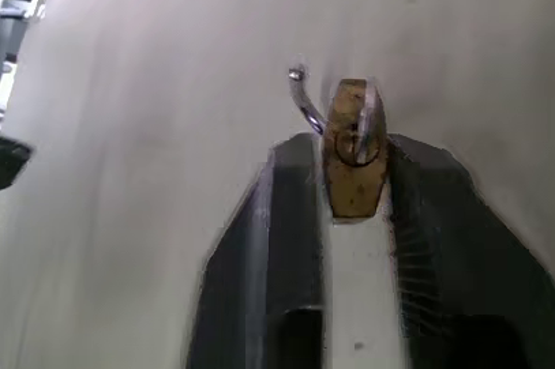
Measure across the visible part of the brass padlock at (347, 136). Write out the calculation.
Physical size ≈ 1.2 cm
Opposite edges: (322, 145), (385, 124)
Apparent size = √((385 − 322)² + (145 − 124)²) = 66 px
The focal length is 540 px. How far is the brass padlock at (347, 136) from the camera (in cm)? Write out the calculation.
Distance from the camera = focal length × physical size / apparent size = 540 × 1.2 / 66 = 9.8 cm
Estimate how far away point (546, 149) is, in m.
0.100
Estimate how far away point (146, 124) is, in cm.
25.2
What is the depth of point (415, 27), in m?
0.134
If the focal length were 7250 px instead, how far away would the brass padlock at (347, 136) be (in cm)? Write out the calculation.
Distance from the camera = focal length × physical size / apparent size = 7250 × 1.2 / 66 = 131.8 cm
